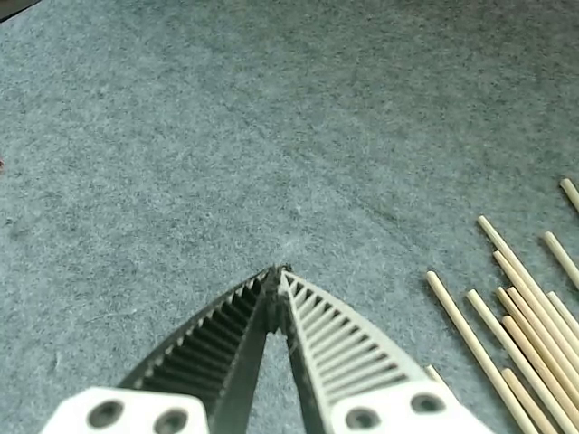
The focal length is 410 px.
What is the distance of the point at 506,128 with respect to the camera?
0.288 m

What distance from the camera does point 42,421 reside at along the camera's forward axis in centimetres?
19.6

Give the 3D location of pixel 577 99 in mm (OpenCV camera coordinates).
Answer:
(214, -88, 303)

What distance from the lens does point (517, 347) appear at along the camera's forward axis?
8.50 inches

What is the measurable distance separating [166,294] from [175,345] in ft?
0.466

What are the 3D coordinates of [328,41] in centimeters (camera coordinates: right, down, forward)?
(3.2, -14.2, 33.0)

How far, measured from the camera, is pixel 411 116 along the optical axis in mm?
293

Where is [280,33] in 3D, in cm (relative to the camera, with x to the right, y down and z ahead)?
(-0.7, -15.0, 33.4)

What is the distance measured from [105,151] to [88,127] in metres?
0.026

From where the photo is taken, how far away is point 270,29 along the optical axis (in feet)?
1.101

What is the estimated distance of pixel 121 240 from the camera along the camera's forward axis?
244 mm

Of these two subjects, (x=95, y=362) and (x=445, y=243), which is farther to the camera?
(x=445, y=243)

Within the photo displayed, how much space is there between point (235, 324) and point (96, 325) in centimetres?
14.6

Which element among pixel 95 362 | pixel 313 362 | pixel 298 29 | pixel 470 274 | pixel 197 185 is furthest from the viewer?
pixel 298 29

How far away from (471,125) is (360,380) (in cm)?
25.4

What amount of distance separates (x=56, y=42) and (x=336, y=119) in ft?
0.759

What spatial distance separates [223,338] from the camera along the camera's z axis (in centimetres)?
10.0

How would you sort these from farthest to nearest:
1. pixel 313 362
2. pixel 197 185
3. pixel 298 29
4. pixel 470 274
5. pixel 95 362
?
1. pixel 298 29
2. pixel 197 185
3. pixel 470 274
4. pixel 95 362
5. pixel 313 362

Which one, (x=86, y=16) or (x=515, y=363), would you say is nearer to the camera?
(x=515, y=363)

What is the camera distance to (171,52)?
1.053 feet

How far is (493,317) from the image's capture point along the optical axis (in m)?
0.219

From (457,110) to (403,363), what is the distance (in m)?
0.254

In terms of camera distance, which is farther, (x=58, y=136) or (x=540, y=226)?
(x=58, y=136)
